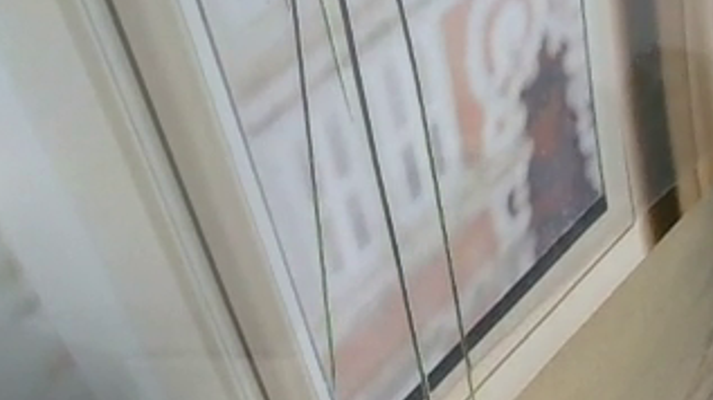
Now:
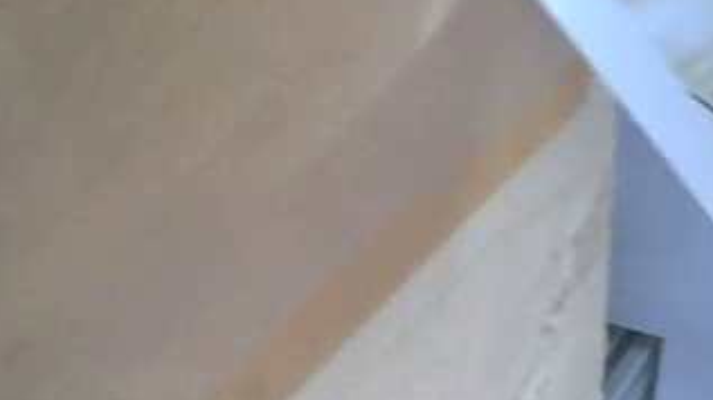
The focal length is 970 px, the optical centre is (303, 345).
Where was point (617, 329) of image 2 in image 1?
out of view
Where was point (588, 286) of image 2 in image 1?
out of view
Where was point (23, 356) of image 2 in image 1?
out of view
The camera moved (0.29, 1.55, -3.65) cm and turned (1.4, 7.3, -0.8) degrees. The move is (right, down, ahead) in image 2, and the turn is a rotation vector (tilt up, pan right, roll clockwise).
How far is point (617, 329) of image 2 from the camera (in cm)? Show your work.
Same point in image 1: out of view, so can't triangulate
Depth: about 58.0 cm
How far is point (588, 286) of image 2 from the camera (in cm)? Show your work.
Same point in image 1: out of view, so can't triangulate
Depth: about 44.5 cm
